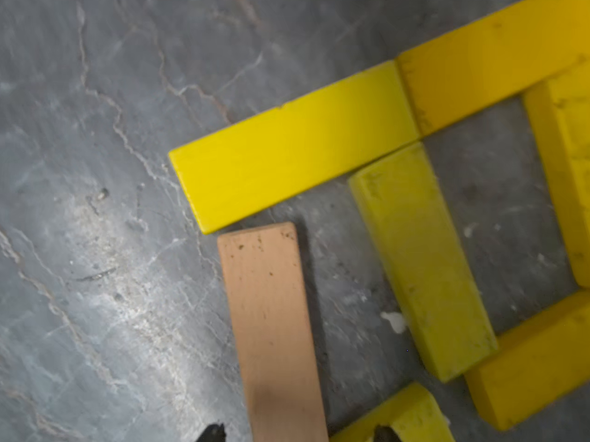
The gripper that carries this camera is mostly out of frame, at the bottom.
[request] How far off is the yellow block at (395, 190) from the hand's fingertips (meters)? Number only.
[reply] 0.086
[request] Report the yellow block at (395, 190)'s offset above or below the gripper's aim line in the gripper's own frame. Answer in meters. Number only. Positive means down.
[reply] -0.059
